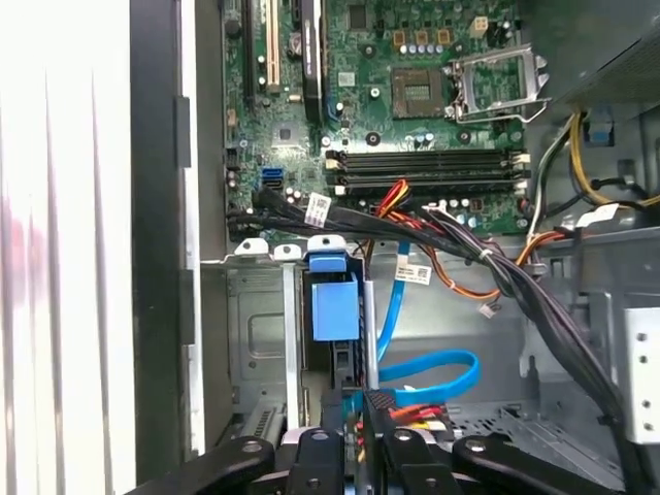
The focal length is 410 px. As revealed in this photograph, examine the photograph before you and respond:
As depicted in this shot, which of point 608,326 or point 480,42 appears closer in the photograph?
point 608,326

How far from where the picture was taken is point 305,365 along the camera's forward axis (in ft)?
0.624

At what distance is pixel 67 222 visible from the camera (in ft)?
1.137

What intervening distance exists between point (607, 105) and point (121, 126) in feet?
1.304

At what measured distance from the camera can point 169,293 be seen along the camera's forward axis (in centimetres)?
17.0

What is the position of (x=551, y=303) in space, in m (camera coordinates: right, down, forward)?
(0.137, 0.032, 0.248)

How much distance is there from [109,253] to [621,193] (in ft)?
1.430

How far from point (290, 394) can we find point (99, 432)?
0.246m

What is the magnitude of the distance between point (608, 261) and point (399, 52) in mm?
225

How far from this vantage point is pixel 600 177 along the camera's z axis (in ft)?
1.129

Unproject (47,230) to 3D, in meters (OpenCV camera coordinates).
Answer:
(-0.239, -0.018, 0.347)

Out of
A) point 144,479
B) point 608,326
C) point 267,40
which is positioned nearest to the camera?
point 144,479

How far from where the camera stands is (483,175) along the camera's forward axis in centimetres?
32.3

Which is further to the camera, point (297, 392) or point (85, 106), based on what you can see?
point (85, 106)

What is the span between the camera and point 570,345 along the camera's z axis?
221 mm

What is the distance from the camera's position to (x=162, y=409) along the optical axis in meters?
0.167

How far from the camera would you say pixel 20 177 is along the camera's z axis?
0.347 metres

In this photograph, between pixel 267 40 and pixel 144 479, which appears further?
pixel 267 40

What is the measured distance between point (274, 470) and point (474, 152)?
0.963 ft

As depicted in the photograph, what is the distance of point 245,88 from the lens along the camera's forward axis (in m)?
0.331

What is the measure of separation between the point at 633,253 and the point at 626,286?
0.020 m

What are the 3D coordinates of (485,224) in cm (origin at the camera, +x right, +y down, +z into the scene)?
(12.8, -2.3, 33.2)

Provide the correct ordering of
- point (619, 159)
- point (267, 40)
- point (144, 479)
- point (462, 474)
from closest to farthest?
point (462, 474) < point (144, 479) < point (267, 40) < point (619, 159)
